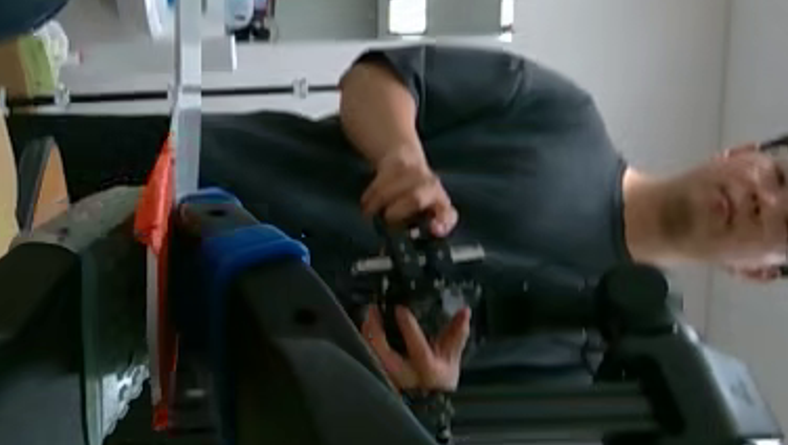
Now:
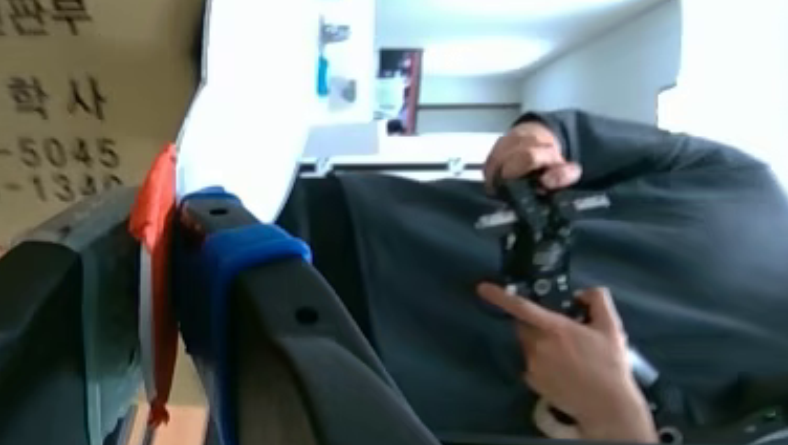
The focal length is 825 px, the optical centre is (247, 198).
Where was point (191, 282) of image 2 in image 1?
on the gripper
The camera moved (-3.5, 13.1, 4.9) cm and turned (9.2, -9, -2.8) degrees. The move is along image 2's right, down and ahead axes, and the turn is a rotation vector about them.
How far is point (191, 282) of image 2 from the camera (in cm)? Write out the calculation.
Match in image 1: it moves with the camera, so can't triangulate
Estimated depth ≈ 10.1 cm
